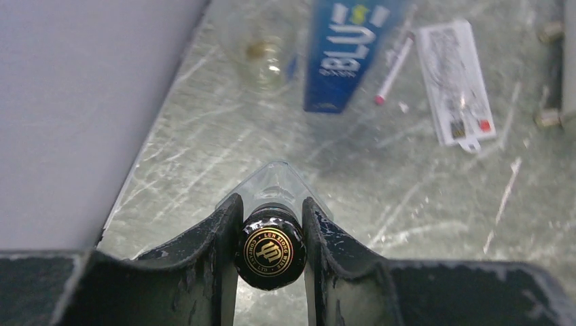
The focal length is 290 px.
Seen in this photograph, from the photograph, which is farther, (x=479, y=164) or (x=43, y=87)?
(x=479, y=164)

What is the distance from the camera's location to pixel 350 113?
0.42 meters

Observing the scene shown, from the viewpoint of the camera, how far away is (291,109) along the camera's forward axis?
0.43 metres

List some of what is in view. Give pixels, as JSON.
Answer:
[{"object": "clear bottle", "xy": [275, 180]}]

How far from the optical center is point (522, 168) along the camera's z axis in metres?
0.41

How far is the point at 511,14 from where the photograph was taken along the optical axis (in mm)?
428

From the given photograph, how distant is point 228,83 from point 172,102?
3.50 inches

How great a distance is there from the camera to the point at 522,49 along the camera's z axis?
1.388 feet

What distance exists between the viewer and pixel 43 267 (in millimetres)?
33

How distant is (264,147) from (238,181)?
0.203 ft

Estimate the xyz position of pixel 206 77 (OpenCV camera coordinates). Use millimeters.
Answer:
(-119, -129, 434)

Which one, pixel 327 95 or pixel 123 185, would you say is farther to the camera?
pixel 123 185

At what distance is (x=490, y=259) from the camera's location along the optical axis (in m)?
0.40

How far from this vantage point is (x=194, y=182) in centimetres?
42.3

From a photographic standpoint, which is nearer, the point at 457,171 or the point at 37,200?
the point at 37,200

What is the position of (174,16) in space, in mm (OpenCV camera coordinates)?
(-159, -208, 408)

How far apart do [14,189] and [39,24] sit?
159 mm

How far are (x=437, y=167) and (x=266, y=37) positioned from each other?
1.027ft
